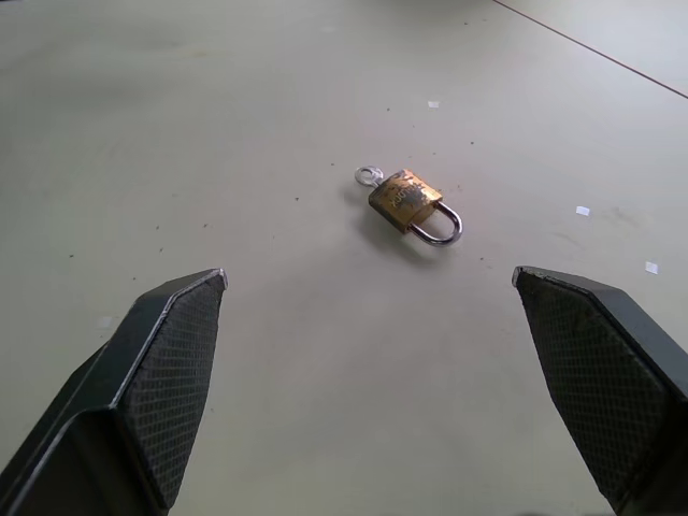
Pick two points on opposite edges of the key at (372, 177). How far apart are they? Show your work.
Real size ~ 1.4 cm
Opposite edges: (355, 177), (383, 177)
Apparent size = 383 - 355 = 28 px
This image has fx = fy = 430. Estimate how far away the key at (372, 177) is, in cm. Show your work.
Depth = focal length * real size / apparent size = 430 * 1.4 / 28 = 21.5 cm
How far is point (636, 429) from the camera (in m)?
0.062
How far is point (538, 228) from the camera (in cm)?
18.6
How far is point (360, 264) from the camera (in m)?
0.182
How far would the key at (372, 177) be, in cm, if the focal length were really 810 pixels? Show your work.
Depth = focal length * real size / apparent size = 810 * 1.4 / 28 = 40.5 cm
